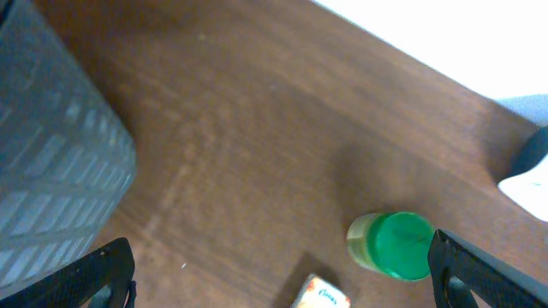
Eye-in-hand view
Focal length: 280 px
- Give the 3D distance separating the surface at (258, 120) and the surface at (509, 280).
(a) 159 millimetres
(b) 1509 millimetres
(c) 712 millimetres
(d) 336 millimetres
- (d) 336 millimetres
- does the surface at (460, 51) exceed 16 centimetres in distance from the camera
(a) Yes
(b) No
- (a) Yes
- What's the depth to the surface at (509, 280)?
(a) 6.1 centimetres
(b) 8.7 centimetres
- (a) 6.1 centimetres
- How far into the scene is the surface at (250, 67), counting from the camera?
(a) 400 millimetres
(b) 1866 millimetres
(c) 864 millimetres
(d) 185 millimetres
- (a) 400 millimetres
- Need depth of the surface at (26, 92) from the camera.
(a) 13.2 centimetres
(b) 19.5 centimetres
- (a) 13.2 centimetres
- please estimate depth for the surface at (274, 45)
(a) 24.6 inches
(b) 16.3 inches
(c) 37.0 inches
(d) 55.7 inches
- (b) 16.3 inches
